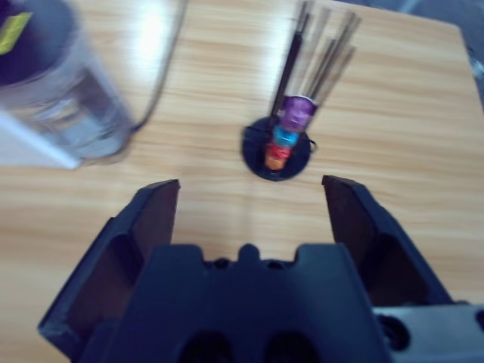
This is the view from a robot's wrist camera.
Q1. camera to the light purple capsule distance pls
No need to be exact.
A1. approximately 8 inches

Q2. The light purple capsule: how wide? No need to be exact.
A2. approximately 1 inch

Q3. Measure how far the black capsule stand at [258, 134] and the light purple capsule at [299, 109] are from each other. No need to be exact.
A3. approximately 5 inches

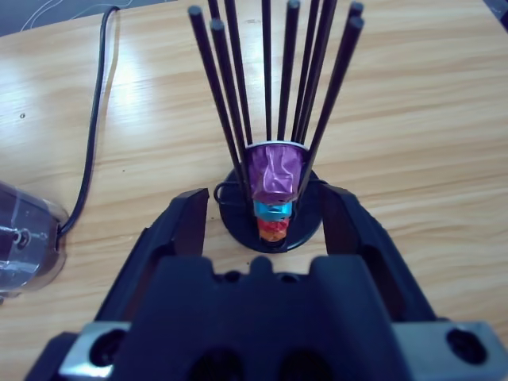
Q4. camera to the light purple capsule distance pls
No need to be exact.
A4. approximately 4 inches

